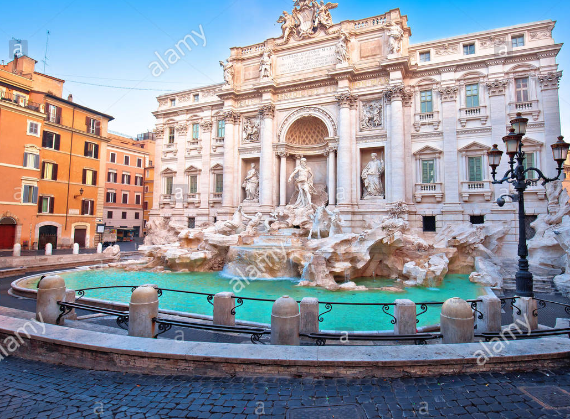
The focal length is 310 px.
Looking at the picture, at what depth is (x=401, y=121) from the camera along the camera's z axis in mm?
21817

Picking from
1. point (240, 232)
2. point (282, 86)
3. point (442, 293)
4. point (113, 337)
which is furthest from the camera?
point (282, 86)

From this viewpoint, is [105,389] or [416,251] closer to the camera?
[105,389]

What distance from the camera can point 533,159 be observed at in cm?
1906

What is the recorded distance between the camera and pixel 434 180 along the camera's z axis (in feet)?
71.0

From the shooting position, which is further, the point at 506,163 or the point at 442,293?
the point at 506,163

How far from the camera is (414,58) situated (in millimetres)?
23109

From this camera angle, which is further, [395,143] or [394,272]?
[395,143]

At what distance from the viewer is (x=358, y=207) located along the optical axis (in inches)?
881

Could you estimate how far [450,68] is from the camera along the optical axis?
2163cm

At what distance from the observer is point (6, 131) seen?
26.4 metres

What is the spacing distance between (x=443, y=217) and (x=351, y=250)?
979 centimetres

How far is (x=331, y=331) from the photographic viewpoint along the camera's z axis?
5869mm

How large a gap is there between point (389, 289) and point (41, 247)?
30.1m

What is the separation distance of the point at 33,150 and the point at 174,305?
26313mm

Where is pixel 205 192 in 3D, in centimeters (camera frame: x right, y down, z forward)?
(-743, -152, 3006)

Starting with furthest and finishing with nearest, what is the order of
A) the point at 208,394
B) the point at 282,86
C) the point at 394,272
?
the point at 282,86 → the point at 394,272 → the point at 208,394

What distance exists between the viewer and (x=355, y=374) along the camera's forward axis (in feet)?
13.5

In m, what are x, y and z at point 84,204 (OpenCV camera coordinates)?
(-19.81, -0.41, 32.31)

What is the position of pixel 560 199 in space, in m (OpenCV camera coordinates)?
(16.82, -0.61, 17.46)

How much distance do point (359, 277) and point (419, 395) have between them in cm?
1317

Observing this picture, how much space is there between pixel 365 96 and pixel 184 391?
23739 millimetres

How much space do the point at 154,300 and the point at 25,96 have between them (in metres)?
32.1
